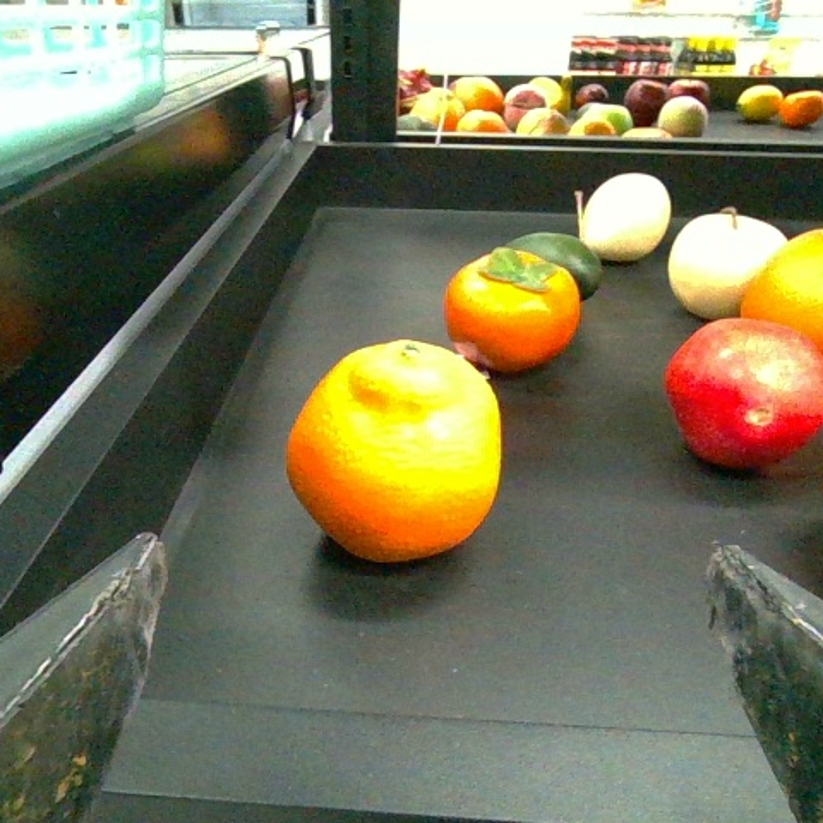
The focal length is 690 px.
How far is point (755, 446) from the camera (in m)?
0.337
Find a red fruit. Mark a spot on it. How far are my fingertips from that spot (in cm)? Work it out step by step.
Where the fingertips would meet: pixel (434, 563), depth ≈ 10.2 cm
Red fruit: pixel (746, 381), depth ≈ 33.3 cm
Ahead = object depth - fingertip depth = 33.3 - 10.2 = 23.1 cm
Right of the fingertips ≈ 17.4 cm
Down from the fingertips ≈ -4.0 cm
Distance = √(ahead² + right² + down²) = √(23.1² + 17.4² + (-4.0)²) = 29.2 cm
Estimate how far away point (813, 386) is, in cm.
33.2
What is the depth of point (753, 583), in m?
0.088
